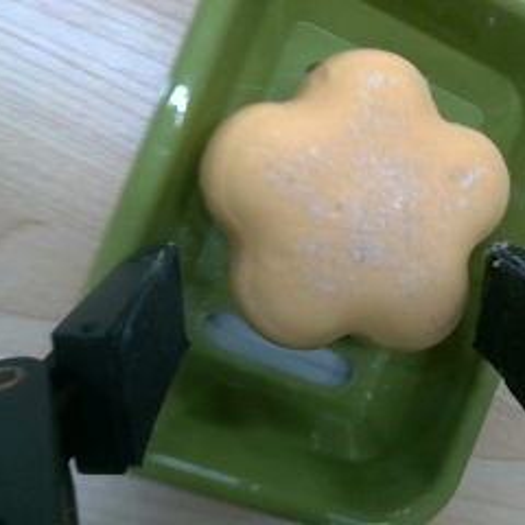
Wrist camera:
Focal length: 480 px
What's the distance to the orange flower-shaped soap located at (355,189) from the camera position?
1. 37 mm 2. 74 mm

2

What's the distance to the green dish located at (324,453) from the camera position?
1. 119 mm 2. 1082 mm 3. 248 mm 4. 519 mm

1

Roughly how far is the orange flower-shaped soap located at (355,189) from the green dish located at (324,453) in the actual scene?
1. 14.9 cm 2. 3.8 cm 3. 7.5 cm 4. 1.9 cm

3

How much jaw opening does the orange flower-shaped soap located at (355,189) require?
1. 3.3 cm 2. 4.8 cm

2

